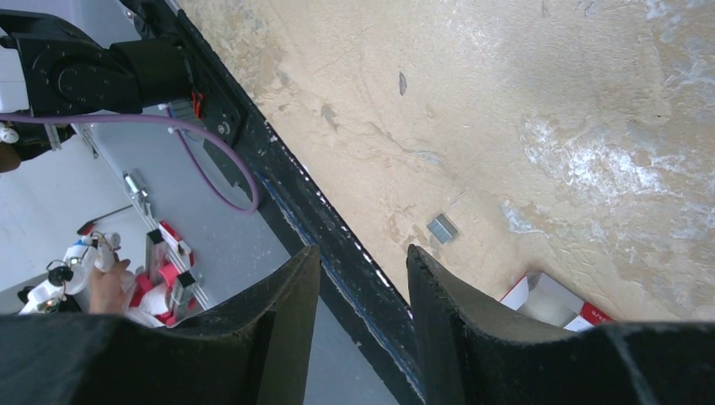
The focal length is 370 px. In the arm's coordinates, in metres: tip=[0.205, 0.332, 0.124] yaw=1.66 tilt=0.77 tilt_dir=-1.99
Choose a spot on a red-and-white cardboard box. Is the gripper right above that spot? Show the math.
Red-and-white cardboard box: pixel (537, 297)
Where the gripper would land: (482, 184)
Error right in the picture ~ 0.047 m
Error up in the picture ~ -0.063 m
Picture right, in the arm's axes = (cos(yaw), sin(yaw)) = (cos(1.66), sin(1.66)) = (-0.089, 0.996)
Picture up, in the arm's axes = (-sin(yaw), cos(yaw)) = (-0.996, -0.089)
Move = error right * picture right + error up * picture up = 0.047 * (-0.089, 0.996) + (-0.063) * (-0.996, -0.089) = (0.059, 0.052) m
Target = tip + move = (0.205, 0.332) + (0.059, 0.052) = (0.264, 0.384) m
Distance to move = sqrt(0.059**2 + 0.052**2) = 0.079 m
Lined up (within 0.02 m)? 0.079 >= 0.02, so no
